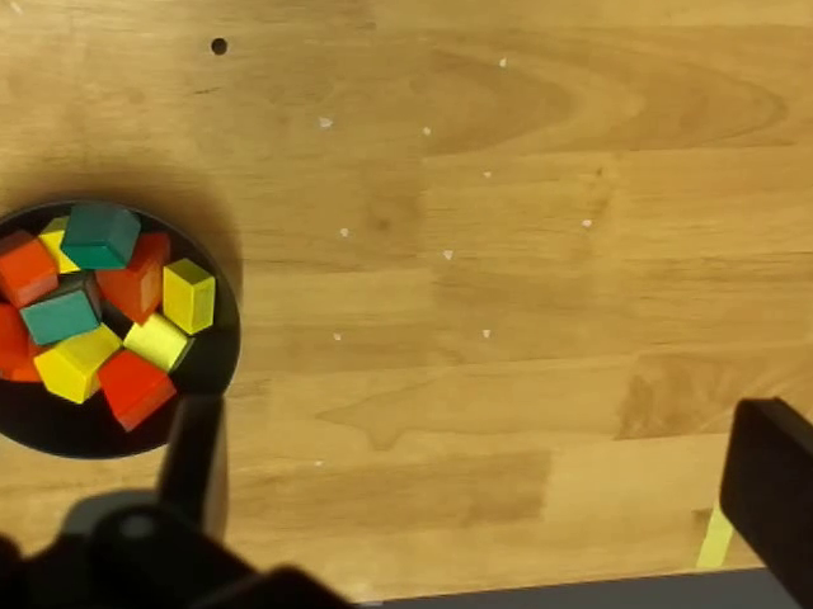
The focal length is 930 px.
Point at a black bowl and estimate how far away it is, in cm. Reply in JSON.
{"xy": [64, 428], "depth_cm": 58.8}
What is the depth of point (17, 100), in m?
0.53
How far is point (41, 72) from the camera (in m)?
0.52
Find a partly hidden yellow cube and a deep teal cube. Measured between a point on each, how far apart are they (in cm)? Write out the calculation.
Partly hidden yellow cube: at (69, 364), depth ≈ 56.2 cm
Deep teal cube: at (103, 225), depth ≈ 53.6 cm
Difference across the image ≈ 8.5 cm
Depth difference = 56.2 − 53.6 = 2.6 cm
Total distance = √(difference across the image² + depth difference²) = √(8.5² + 2.6²) = 8.9 cm
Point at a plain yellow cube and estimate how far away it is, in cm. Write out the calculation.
Pixel: (188, 282)
Opposite edges: (189, 259), (189, 333)
Span in the image = 333 − 259 = 74 px
Physical span ≈ 4.4 cm
Distance = focal length × physical span / span in the image = 930 × 4.4 / 74 = 55.3 cm
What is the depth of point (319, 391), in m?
0.65
